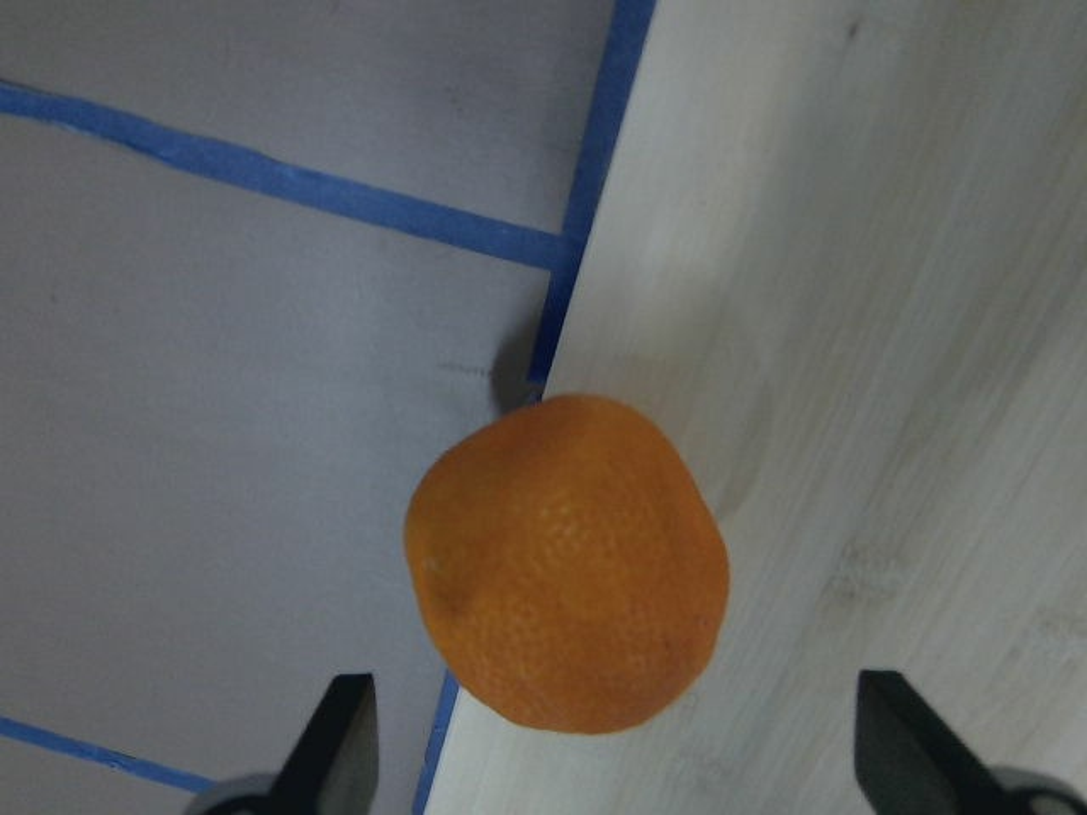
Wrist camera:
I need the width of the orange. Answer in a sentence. A gripper closing on the orange needs an opening of about 6.6 cm.
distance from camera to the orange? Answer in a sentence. From the lens, the orange is about 15.4 cm away.
